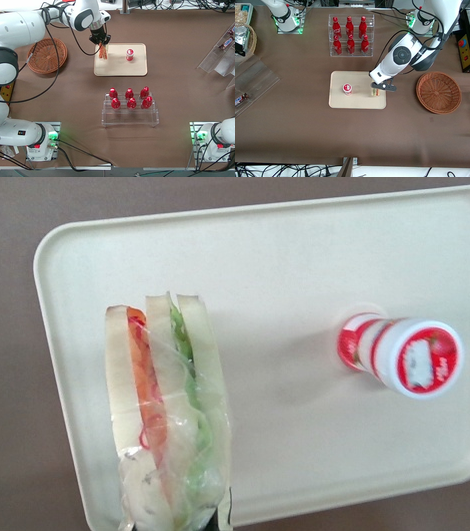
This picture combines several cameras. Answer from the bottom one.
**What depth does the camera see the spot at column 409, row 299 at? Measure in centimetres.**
34.6 cm

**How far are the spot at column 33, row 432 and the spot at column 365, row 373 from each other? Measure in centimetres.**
28.6 cm

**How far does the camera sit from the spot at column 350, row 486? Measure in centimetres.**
37.0 cm

